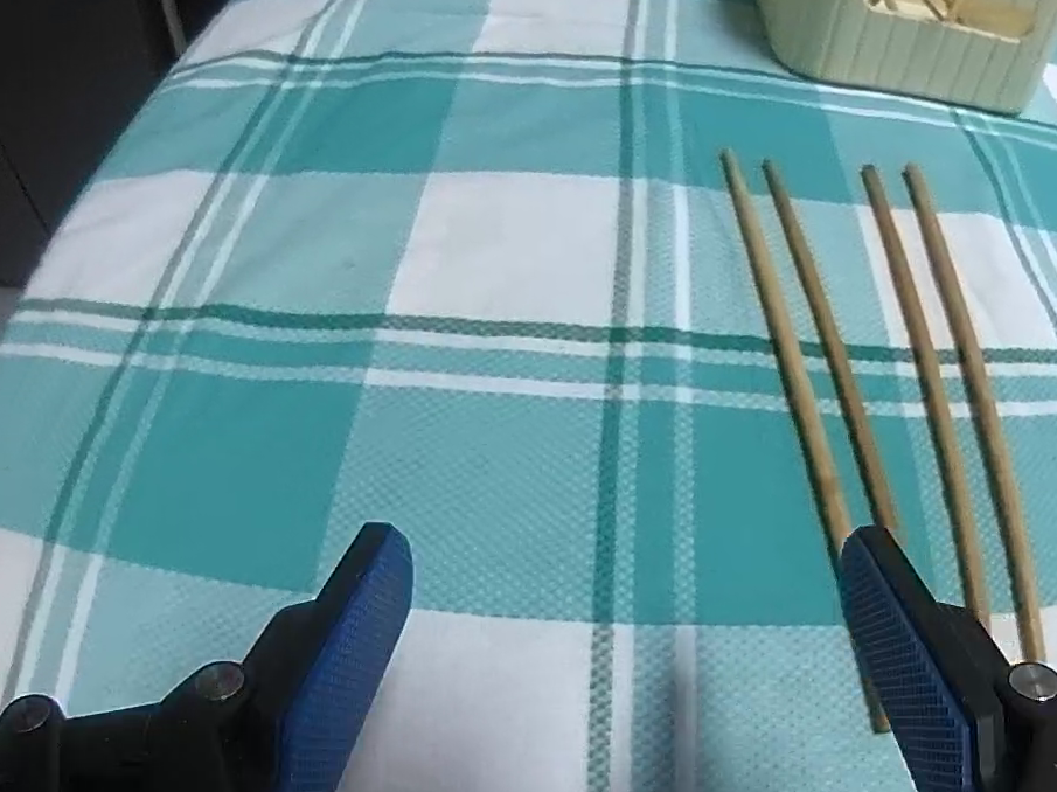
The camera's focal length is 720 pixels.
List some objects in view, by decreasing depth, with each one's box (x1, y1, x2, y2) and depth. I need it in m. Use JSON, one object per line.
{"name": "wooden chopstick", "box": [862, 165, 990, 628], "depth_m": 0.216}
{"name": "wooden chopstick", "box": [762, 159, 902, 539], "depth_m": 0.208}
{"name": "wooden chopstick", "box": [904, 164, 1045, 661], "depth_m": 0.204}
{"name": "wooden chopstick", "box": [721, 148, 889, 734], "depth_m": 0.204}

